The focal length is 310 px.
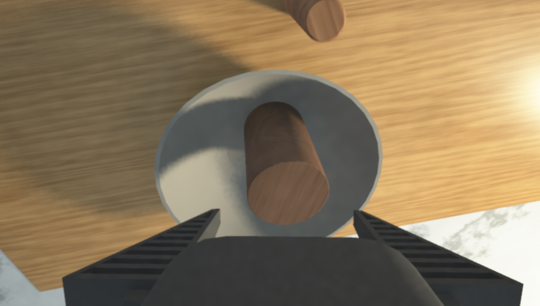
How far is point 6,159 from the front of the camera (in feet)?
0.893

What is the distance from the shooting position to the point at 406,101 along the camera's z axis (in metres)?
0.277

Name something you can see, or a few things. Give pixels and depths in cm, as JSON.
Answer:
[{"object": "cylinder", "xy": [282, 166], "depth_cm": 18.6}, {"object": "bowl", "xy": [217, 155], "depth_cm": 28.3}]

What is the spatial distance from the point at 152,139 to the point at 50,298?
26.3cm

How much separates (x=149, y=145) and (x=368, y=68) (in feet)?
0.657

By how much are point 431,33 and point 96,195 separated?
0.330 metres

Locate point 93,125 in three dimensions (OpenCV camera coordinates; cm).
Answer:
(-14.7, -2.3, 26.3)

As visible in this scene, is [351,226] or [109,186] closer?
[109,186]

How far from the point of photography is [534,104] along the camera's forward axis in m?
0.292

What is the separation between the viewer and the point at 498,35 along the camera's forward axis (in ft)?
0.828

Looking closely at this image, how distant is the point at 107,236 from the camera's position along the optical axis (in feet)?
1.086

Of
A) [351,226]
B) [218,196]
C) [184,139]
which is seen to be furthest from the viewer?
[351,226]

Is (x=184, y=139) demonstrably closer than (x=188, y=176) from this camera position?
Yes

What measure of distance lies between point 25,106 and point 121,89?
0.251 feet

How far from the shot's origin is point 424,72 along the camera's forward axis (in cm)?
26.4

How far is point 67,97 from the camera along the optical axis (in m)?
0.248

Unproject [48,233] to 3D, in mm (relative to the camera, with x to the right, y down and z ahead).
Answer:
(-224, 81, 321)

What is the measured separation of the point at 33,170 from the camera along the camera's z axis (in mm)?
280
